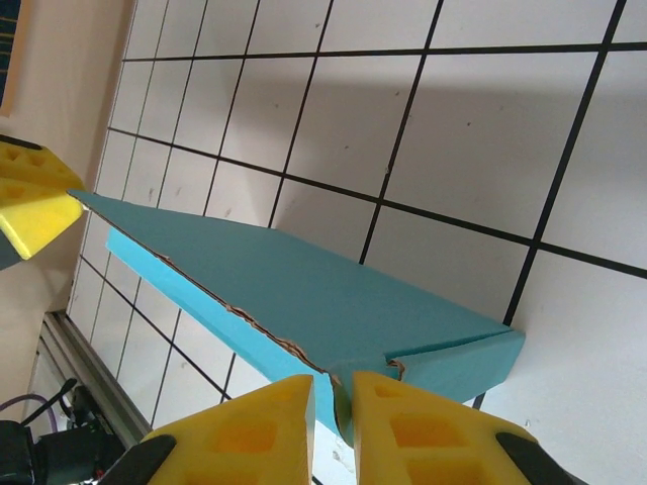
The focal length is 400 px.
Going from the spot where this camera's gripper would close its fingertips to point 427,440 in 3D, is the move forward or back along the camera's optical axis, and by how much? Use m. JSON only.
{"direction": "back", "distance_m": 0.022}

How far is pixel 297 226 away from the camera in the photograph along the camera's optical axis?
315mm

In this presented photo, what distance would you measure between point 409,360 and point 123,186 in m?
0.52

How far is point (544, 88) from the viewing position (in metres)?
0.21

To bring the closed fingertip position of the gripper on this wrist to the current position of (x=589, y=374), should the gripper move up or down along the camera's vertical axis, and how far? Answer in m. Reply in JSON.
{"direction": "down", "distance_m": 0.025}

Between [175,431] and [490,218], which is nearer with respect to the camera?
[175,431]

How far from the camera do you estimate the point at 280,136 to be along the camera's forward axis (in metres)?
0.34

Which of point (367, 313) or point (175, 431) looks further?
point (367, 313)

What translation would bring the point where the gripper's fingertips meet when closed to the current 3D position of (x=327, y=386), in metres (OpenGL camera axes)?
(-0.001, 0.001, -0.001)

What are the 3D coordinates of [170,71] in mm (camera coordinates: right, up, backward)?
(-185, 213, -480)

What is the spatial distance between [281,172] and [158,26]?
339 mm

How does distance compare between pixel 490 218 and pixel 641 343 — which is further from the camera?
pixel 490 218

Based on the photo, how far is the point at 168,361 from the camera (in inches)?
16.65

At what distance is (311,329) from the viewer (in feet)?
0.39

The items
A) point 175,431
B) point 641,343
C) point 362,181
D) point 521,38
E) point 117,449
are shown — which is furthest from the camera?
point 117,449

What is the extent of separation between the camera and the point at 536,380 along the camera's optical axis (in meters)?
0.20

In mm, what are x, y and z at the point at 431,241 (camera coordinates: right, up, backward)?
(65, 3, -241)

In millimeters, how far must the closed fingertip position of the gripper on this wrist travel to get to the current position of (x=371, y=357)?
19

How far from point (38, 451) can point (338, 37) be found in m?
0.53

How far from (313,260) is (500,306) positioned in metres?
0.11

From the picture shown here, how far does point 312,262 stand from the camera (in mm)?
227

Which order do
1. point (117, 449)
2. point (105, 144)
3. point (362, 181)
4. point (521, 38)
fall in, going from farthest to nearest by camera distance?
point (105, 144), point (117, 449), point (362, 181), point (521, 38)

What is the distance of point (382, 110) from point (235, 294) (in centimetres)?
19.2

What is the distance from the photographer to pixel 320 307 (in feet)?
0.47

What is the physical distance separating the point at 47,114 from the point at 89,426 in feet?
1.54

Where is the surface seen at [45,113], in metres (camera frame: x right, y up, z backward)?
(-0.431, 0.207, -0.615)

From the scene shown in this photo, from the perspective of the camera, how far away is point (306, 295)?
0.15 metres
